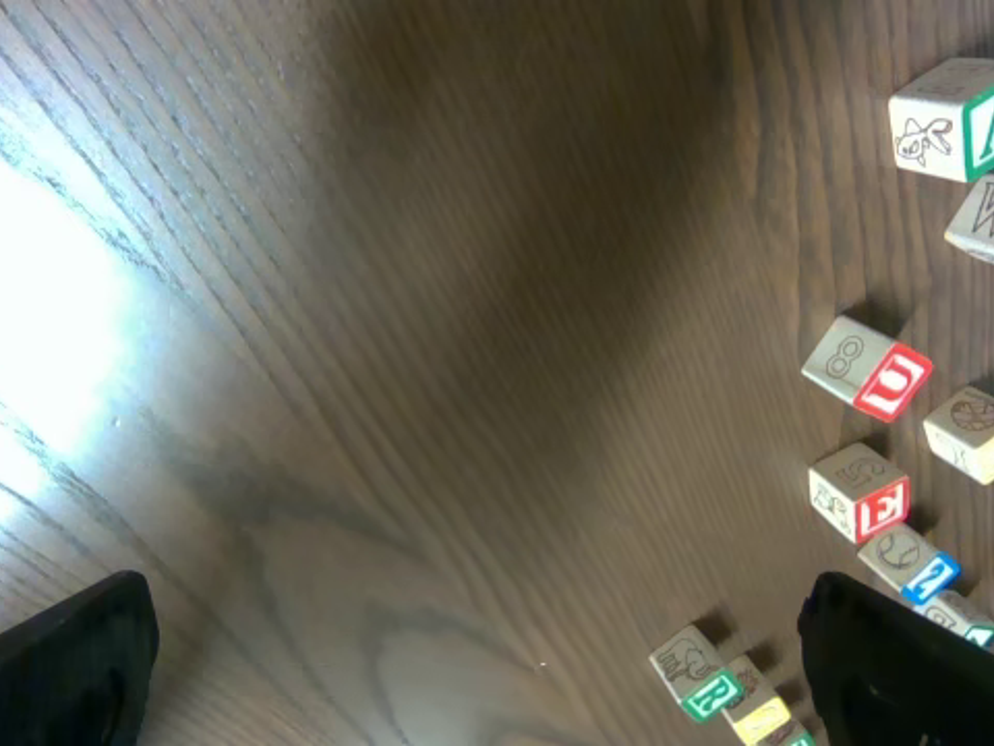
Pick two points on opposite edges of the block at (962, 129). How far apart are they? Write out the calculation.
Actual span ~ 4.5 cm
Endpoints: (962, 59), (962, 181)
Span in pixels = 181 - 59 = 122 px
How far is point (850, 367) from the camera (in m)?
0.278
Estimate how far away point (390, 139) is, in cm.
20.3
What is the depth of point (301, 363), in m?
0.228
